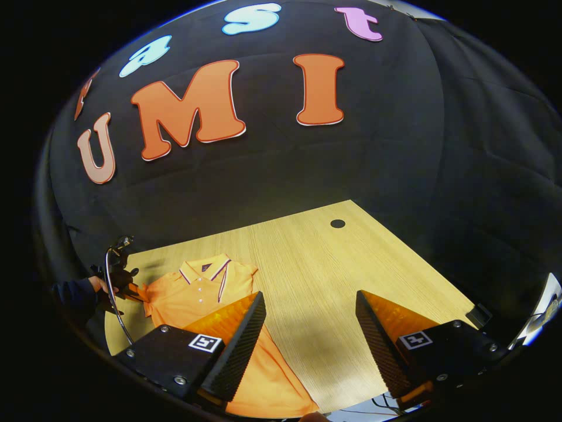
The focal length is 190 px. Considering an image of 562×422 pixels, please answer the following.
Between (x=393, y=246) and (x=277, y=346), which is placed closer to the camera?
(x=277, y=346)

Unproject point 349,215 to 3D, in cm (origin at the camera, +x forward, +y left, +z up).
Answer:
(68.1, -25.9, -1.8)

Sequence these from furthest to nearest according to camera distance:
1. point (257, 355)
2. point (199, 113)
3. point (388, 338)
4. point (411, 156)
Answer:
point (411, 156) > point (199, 113) > point (257, 355) > point (388, 338)

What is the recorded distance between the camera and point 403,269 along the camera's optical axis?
0.387m

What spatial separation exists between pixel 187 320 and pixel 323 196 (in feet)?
2.154

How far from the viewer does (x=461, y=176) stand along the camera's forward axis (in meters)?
0.397

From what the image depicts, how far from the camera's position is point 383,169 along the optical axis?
2.200 ft

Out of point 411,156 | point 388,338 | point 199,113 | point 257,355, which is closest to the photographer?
point 388,338

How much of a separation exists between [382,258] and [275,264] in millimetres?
303

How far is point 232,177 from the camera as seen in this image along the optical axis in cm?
58.9

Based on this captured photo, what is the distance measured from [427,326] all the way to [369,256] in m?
0.440

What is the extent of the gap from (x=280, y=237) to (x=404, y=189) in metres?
0.533

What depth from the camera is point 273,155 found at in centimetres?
57.2

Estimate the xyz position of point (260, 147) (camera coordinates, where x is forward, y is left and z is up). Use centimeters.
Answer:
(54.7, 6.8, 21.8)

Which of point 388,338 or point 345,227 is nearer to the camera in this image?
point 388,338

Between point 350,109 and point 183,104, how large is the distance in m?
0.520

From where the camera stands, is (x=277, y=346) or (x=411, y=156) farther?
(x=411, y=156)

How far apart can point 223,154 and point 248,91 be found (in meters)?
0.229

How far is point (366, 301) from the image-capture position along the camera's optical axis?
0.377 ft

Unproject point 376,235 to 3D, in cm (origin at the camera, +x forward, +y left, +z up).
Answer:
(53.9, -30.2, -9.0)

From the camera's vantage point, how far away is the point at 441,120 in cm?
37.7

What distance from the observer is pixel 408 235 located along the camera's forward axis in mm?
684

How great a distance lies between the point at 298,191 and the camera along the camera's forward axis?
68.0 cm
